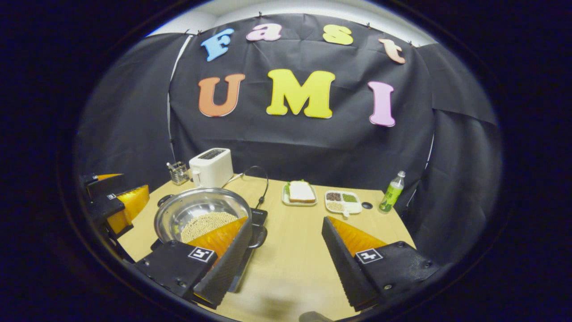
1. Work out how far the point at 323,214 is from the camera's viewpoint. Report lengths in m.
Around 0.51 m.
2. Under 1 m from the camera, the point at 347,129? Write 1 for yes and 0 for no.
1
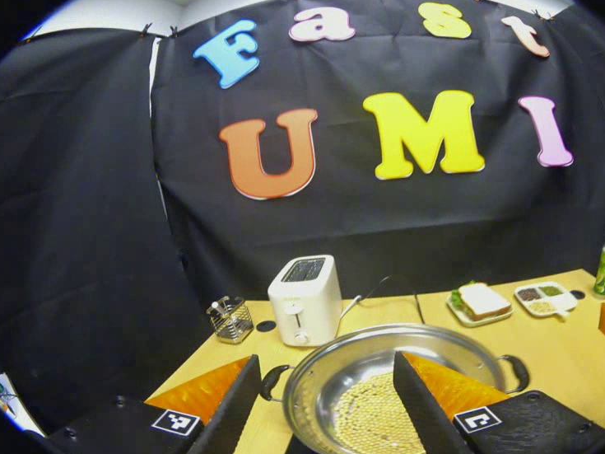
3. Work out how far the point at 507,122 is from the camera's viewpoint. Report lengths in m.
Around 0.58 m.
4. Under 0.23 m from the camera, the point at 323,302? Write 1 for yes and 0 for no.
0
